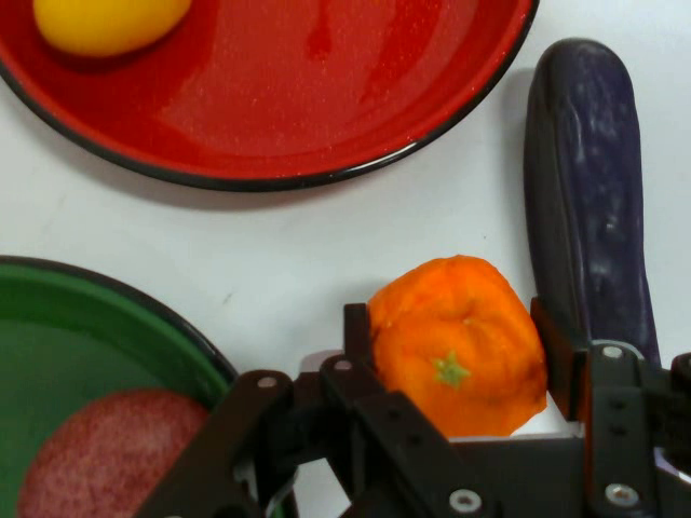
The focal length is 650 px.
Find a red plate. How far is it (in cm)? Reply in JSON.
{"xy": [301, 97], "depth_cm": 27.8}
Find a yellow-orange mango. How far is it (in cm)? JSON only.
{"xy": [107, 21], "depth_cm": 25.0}
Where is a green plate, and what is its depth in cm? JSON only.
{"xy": [76, 325], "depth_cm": 22.9}
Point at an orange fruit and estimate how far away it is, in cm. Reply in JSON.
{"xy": [458, 344], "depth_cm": 17.4}
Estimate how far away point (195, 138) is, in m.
0.27
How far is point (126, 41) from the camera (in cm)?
26.0
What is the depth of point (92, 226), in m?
0.26
